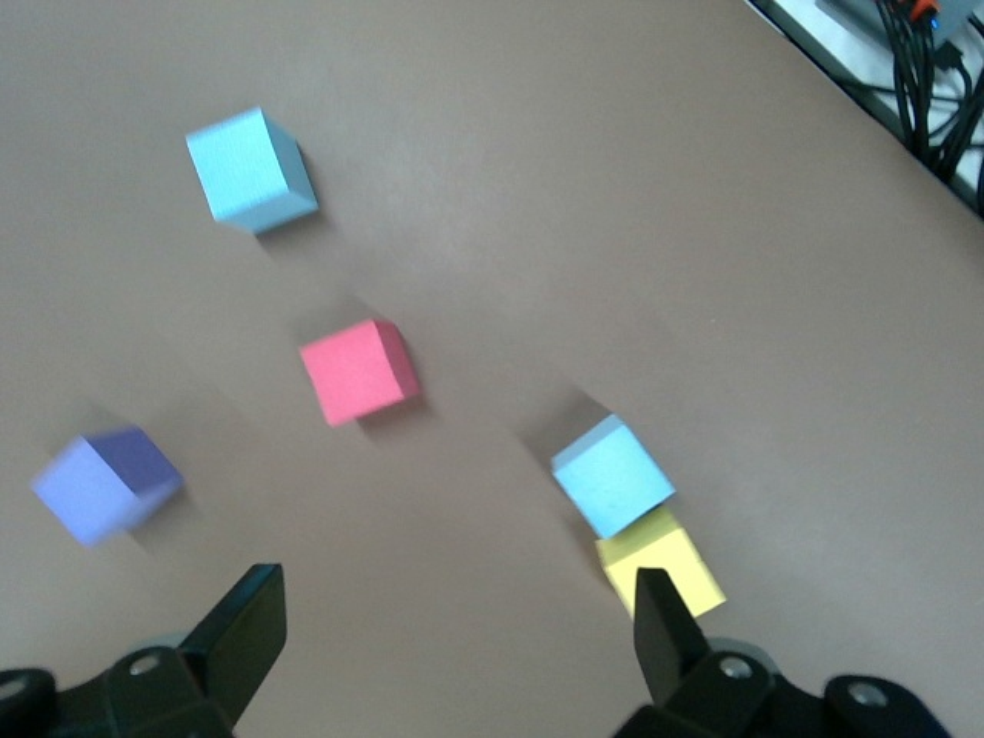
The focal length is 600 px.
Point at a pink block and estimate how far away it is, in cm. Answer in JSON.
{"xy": [360, 368], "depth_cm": 42.2}
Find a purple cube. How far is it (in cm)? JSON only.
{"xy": [111, 480], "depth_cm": 44.3}
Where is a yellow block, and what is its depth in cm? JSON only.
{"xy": [654, 541], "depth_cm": 41.4}
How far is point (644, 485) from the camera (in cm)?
41.4
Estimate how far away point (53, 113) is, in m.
0.489
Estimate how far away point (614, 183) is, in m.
0.462
